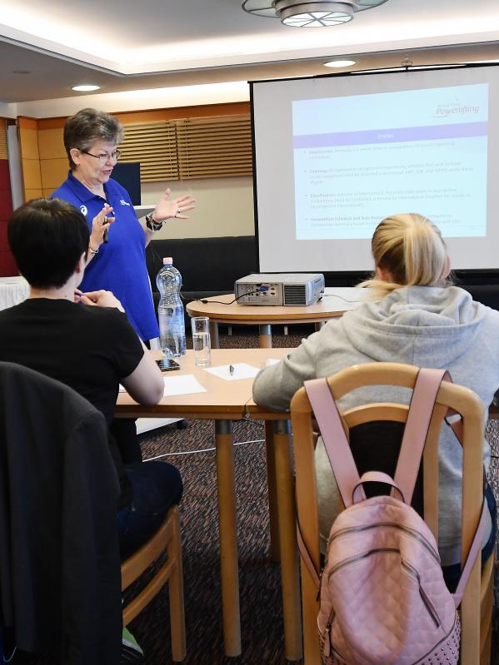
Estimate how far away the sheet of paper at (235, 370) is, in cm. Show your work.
Edges: (209, 373), (258, 368)
Physical size ≈ 15.2 cm
Apparent size = √((258 - 209)² + (373 - 368)²) = 49 px
Focal length ≈ 740 px
Distance = focal length · physical size / apparent size = 740 · 15.2 / 49 = 229.6 cm
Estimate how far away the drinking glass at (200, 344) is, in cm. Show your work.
Edges: (200, 316), (203, 367)
Physical size ≈ 16.6 cm
Apparent size = √((203 - 200)² + (367 - 316)²) = 51 px
Distance = focal length · physical size / apparent size = 740 · 16.6 / 51 = 240.9 cm
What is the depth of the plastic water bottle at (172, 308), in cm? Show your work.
Edges: (167, 256), (174, 358)
Physical size ≈ 35.5 cm
Apparent size = √((174 - 167)² + (358 - 256)²) = 102 px
Distance = focal length · physical size / apparent size = 740 · 35.5 / 102 = 257.5 cm
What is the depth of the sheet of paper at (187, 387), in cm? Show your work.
Edges: (163, 393), (205, 389)
Physical size ≈ 12.1 cm
Apparent size = √((205 - 163)² + (393 - 389)²) = 42 px
Distance = focal length · physical size / apparent size = 740 · 12.1 / 42 = 213.2 cm
